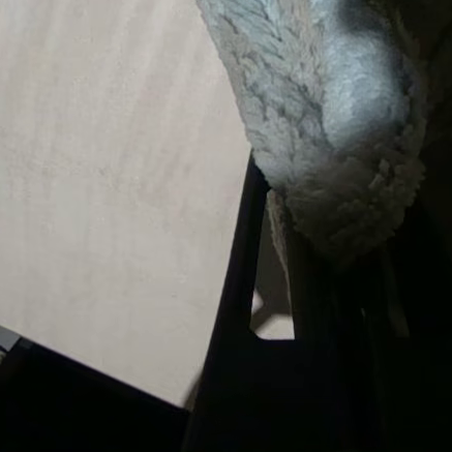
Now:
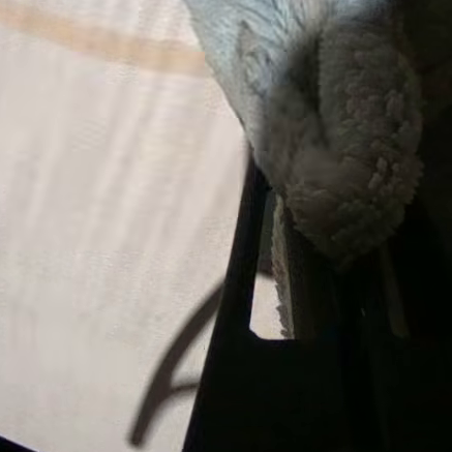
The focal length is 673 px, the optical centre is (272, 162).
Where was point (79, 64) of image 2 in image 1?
out of view
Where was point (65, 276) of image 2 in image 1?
[85, 123]
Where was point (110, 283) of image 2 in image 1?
[134, 128]
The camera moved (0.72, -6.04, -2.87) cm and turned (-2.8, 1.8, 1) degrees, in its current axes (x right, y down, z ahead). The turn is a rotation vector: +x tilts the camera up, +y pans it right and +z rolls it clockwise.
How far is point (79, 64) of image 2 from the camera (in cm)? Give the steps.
In image 1: out of view, so can't triangulate
Depth ≈ 20.0 cm
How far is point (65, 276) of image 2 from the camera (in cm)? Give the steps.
In image 1: (85, 123)
Lens distortion: small
With the camera's turn undone = (85, 123) rotated by (2.8, -1.8, -1) degrees = (60, 93)
Disparity in y = 93 − 276 = -183 px
Pixels from centre = 93 − 162 = -69 px
Depth = (focal length × move down − pixels from centre × move ahead) ÷ disparity = (673 × (-6.04) − (-69) × (-2.87)) ÷ (-183) = (-4064.92 − 198.03) ÷ (-183) = -4262.95 ÷ (-183) = 23.3 cm
